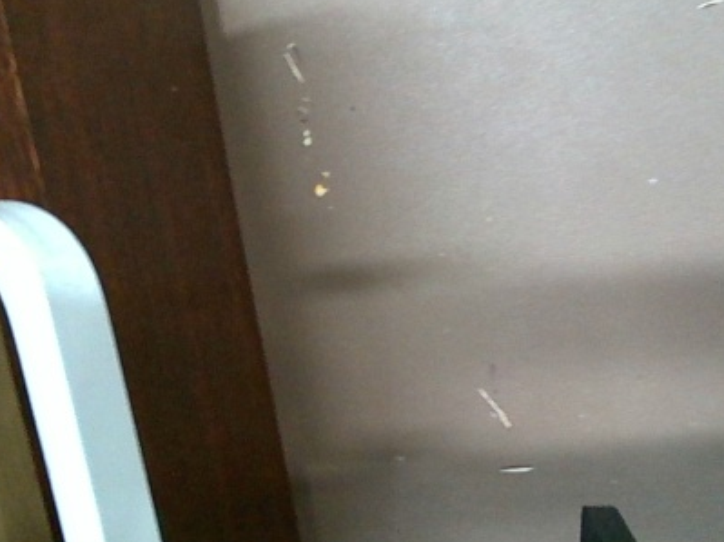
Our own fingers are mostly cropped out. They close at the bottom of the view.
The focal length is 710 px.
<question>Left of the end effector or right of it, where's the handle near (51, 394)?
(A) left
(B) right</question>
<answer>(A)</answer>
